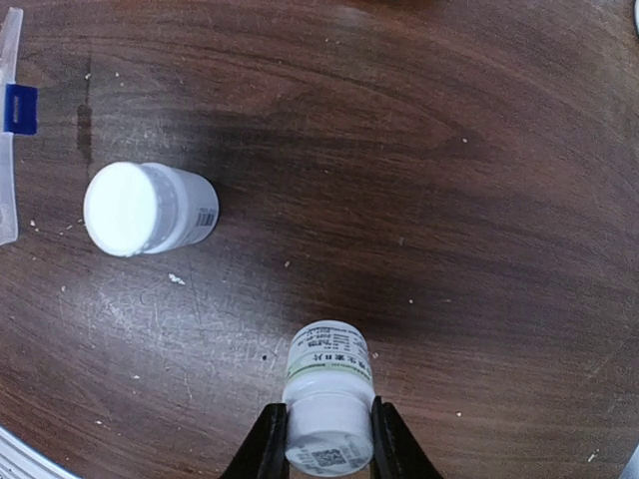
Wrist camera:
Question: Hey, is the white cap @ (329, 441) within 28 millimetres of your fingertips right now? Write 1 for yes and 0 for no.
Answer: 1

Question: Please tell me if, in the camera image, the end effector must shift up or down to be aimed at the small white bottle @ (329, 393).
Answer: Should be up.

